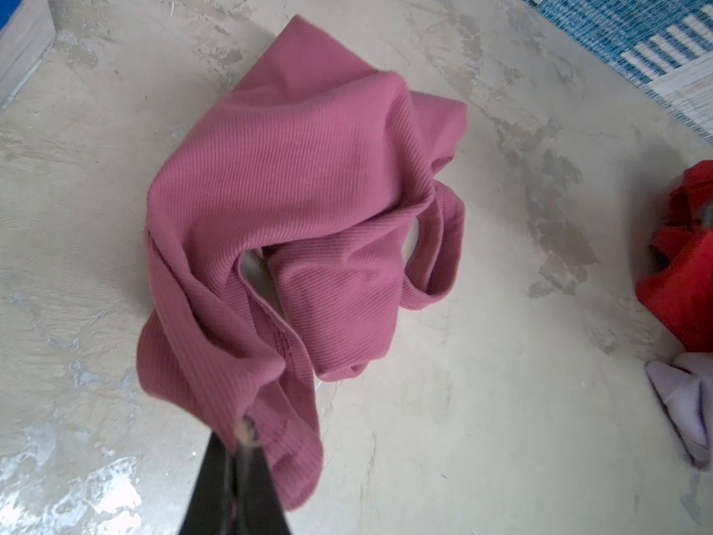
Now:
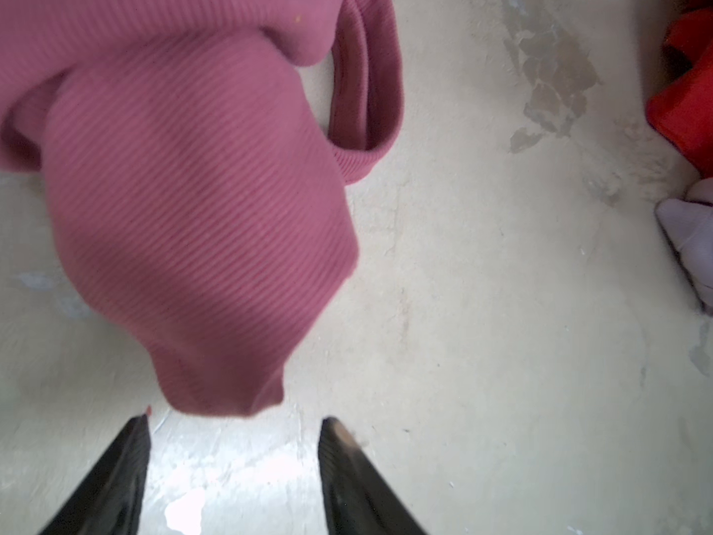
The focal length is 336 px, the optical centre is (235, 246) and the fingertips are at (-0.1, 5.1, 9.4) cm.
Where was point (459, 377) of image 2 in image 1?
[484, 450]
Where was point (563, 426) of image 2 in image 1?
[564, 520]
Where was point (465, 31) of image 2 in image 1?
[500, 212]
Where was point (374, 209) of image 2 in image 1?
[433, 313]
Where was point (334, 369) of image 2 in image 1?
[398, 414]
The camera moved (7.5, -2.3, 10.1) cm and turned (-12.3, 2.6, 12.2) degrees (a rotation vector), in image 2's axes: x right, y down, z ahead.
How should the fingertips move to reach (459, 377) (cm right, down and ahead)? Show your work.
In image 1: (484, 450)
Lens distortion: small, but non-square pixels can throw off triangulation
Depth ≈ 19.0 cm
Right of the camera ≈ 12.8 cm
Down from the camera ≈ 7.0 cm
Offset = (right, down, depth) − fingertips = (12.8, 7.0, 19.0) − (-0.1, 5.1, 9.4) = (12.9, 1.9, 9.6) cm
Between the fingers? no
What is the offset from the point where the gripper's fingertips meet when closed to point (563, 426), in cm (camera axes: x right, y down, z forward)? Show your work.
In image 1: (564, 520)
Lens distortion: small, but non-square pixels can throw off triangulation
Depth ≈ 21.3 cm
Right of the camera ≈ 20.9 cm
Down from the camera ≈ 10.7 cm
Offset = (right, down, depth) − fingertips = (20.9, 10.7, 21.3) − (-0.1, 5.1, 9.4) = (21.0, 5.6, 11.9) cm
Between the fingers? no
